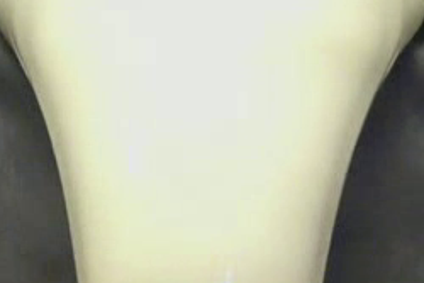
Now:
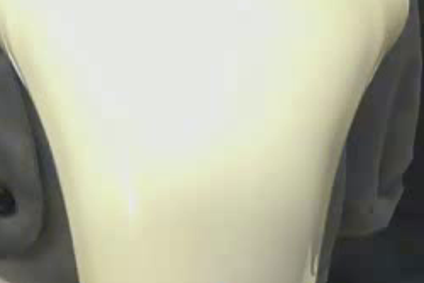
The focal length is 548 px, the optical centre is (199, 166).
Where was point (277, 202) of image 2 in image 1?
moved
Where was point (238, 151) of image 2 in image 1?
moved
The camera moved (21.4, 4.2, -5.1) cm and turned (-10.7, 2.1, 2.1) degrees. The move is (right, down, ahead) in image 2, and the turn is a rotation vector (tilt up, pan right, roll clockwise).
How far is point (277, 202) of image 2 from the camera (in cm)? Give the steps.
In image 1: it moved, so can't triangulate
Depth ≈ 10.8 cm
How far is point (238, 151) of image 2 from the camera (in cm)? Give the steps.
In image 1: it moved, so can't triangulate
Depth ≈ 10.5 cm
